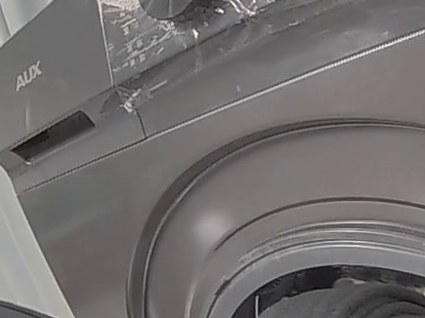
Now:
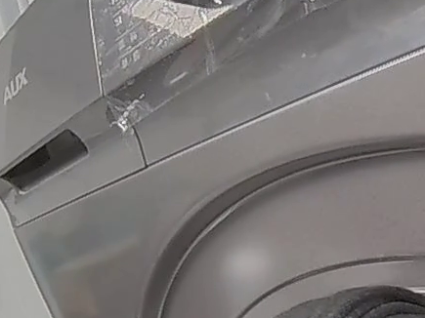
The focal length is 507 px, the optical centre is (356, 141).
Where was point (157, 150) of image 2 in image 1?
[154, 126]
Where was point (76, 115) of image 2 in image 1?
[88, 100]
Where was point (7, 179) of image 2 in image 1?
[15, 152]
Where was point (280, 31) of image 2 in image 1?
[248, 46]
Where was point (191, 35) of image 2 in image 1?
[185, 46]
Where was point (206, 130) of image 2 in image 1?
[194, 111]
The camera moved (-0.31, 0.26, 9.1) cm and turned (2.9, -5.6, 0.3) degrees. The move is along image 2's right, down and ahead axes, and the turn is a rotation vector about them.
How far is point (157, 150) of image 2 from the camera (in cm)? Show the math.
In image 1: (154, 126)
Lens distortion: too large to triangulate
Estimated depth: about 23.3 cm
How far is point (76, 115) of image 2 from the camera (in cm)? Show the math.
In image 1: (88, 100)
Lens distortion: too large to triangulate
Estimated depth: about 24.7 cm
